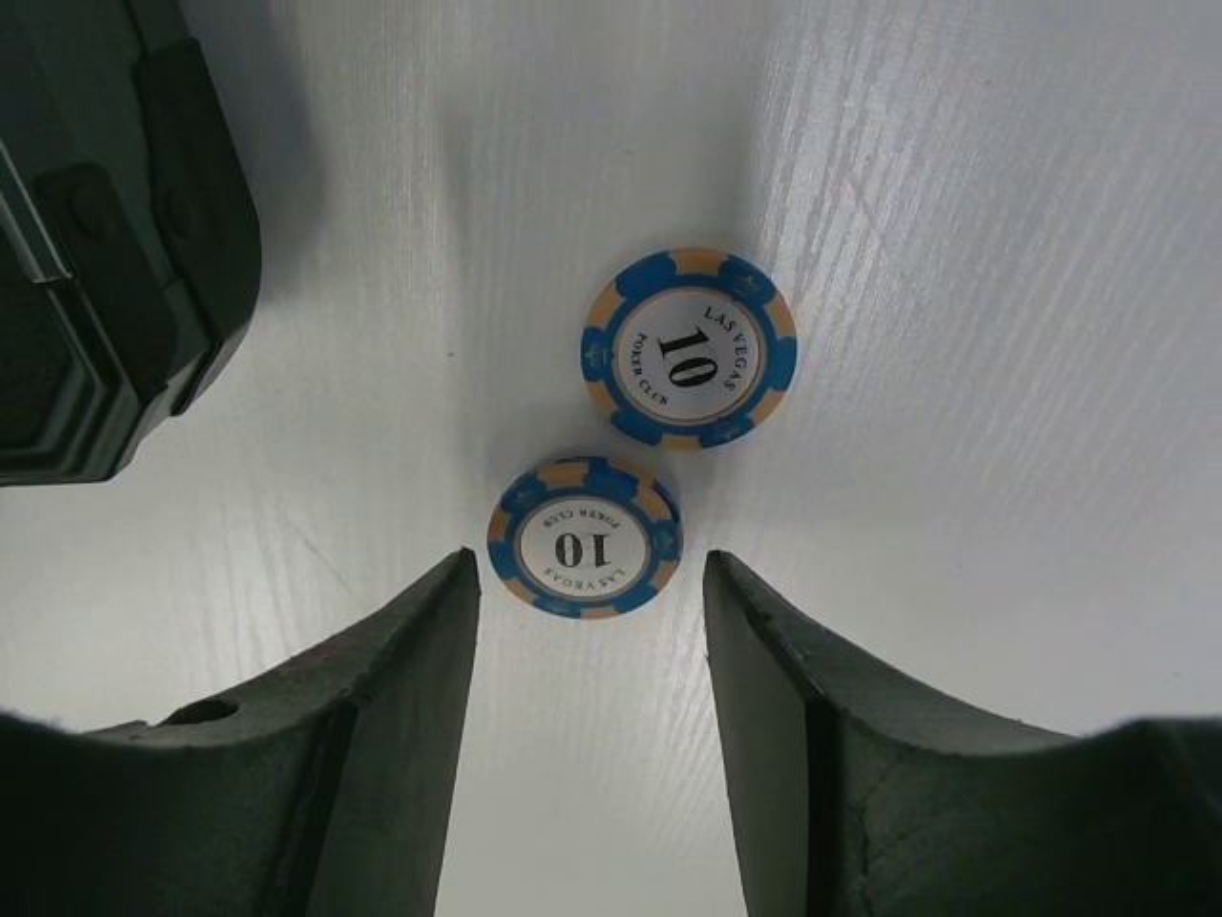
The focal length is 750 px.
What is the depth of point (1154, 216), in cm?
12.3
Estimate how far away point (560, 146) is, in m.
0.122
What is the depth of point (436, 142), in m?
0.122
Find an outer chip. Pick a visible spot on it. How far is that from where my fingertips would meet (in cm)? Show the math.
Where the fingertips would meet: at (592, 566), depth ≈ 14.9 cm
Outer chip: at (690, 342), depth ≈ 13.8 cm
Ahead = object depth − fingertip depth = 13.8 − 14.9 = -1.1 cm
Right of the fingertips ≈ 1.8 cm
Down from the fingertips ≈ -4.3 cm
Total distance = √(ahead² + right² + down²) = √((-1.1)² + 1.8² + (-4.3)²) = 4.8 cm
